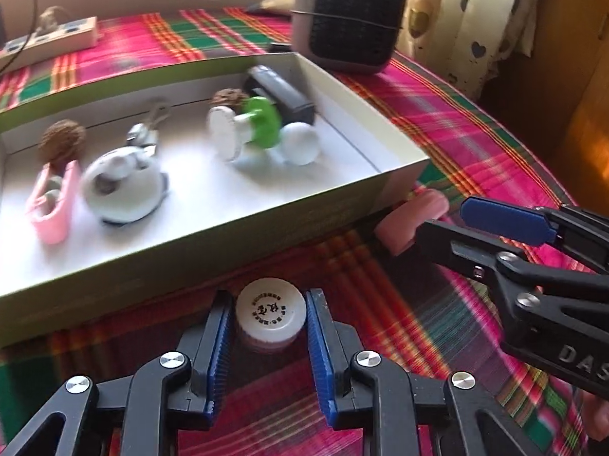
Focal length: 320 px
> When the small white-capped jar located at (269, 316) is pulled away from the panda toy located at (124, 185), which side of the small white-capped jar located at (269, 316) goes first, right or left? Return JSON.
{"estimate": "right"}
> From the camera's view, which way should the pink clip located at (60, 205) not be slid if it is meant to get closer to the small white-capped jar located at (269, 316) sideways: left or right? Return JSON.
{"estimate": "left"}
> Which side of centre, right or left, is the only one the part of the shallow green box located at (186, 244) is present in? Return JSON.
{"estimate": "left"}
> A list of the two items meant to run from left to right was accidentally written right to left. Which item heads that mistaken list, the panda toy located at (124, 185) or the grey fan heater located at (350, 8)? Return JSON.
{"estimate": "the grey fan heater"}
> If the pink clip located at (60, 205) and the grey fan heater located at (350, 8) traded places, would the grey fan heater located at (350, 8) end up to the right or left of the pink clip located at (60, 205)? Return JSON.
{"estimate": "left"}
